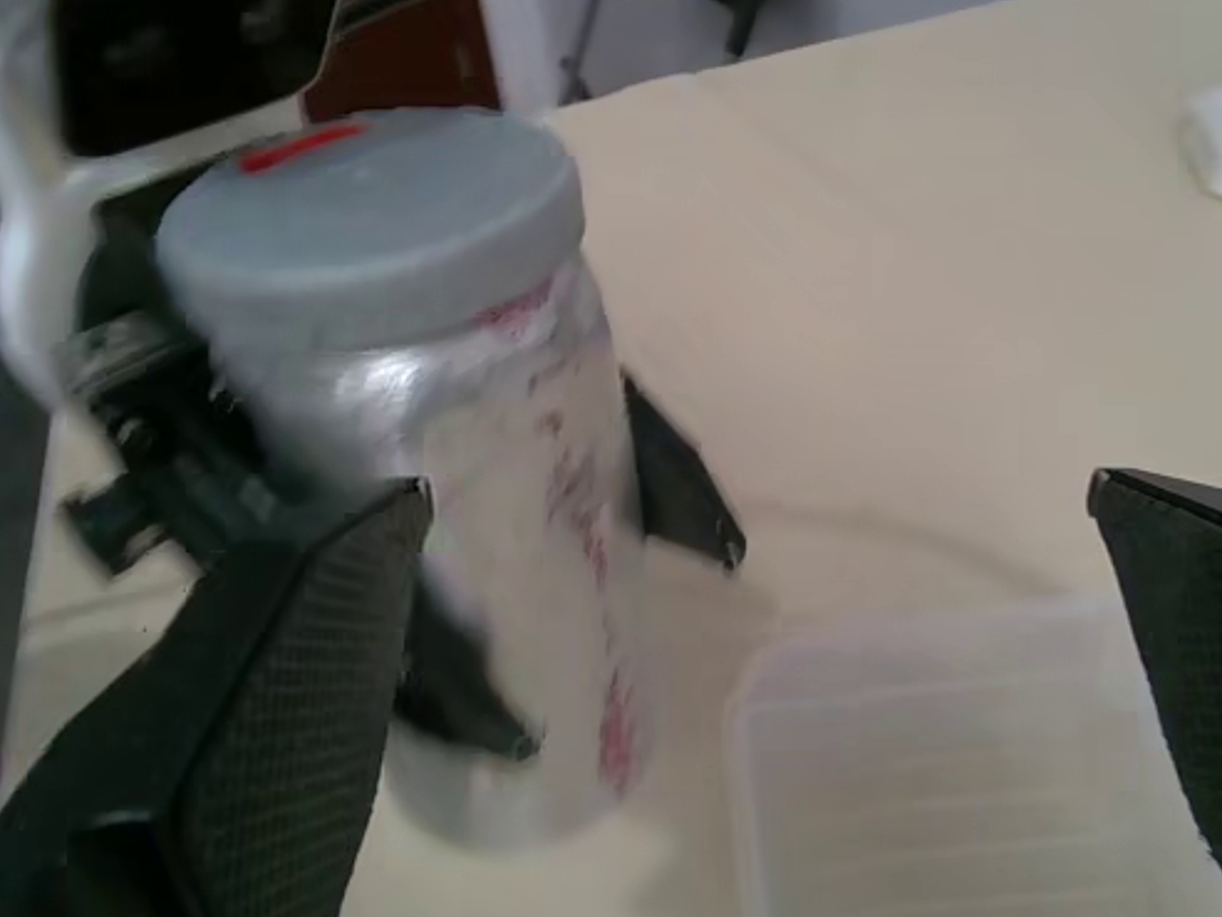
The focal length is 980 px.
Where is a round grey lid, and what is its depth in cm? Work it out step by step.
Location: (373, 229)
Edge pixels: (170, 286), (575, 178)
Size in pixels = √((575 − 170)² + (286 − 178)²) = 419 px
True size ≈ 5.1 cm
Depth = focal length × true size ÷ size in pixels = 980 × 5.1 ÷ 419 = 11.9 cm
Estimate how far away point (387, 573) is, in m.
0.090
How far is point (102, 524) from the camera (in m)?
0.148
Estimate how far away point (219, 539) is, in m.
0.137
